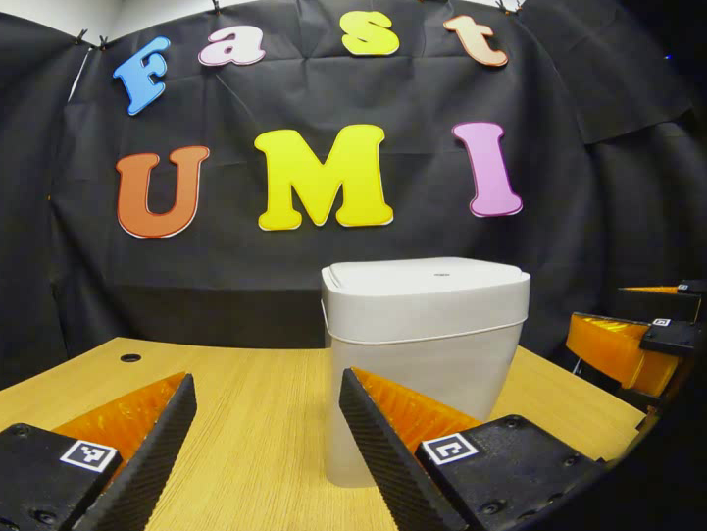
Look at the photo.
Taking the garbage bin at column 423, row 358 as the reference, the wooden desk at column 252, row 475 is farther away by 1.7 inches.
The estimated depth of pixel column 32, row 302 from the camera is 21.0 inches.
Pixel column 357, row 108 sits 30.3 inches from the camera.
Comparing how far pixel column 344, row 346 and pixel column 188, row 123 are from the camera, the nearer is pixel column 344, row 346.
